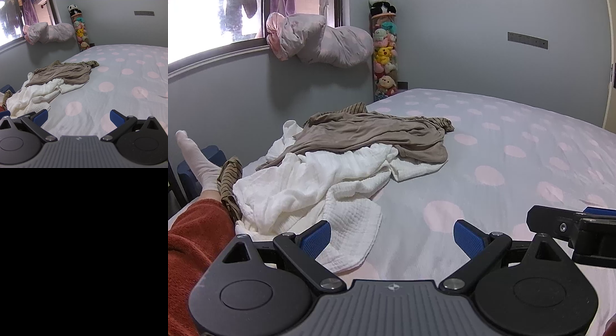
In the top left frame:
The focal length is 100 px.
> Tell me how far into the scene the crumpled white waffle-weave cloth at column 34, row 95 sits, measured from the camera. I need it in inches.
14.5 inches.
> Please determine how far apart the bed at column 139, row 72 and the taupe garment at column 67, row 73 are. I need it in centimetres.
38.5 centimetres.
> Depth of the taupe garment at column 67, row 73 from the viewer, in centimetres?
49.4 centimetres.
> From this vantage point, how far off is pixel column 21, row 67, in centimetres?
122.3 centimetres.
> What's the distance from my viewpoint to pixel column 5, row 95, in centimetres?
42.7 centimetres.
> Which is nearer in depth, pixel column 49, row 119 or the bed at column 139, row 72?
Pixel column 49, row 119.
